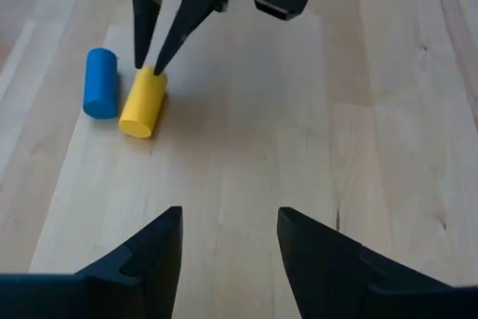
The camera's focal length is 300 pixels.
the yellow cylinder at pixel (148, 89) width estimate: 3.0 cm
est. distance the blue cylinder at pixel (100, 96) to the yellow cylinder at pixel (148, 89): 4.1 cm
the yellow cylinder at pixel (148, 89) longest dimension: 6.4 cm
approx. length of the blue cylinder at pixel (100, 96): 6.6 cm
the yellow cylinder at pixel (148, 89) camera distance: 26.3 cm
the blue cylinder at pixel (100, 96) grasp width: 2.9 cm
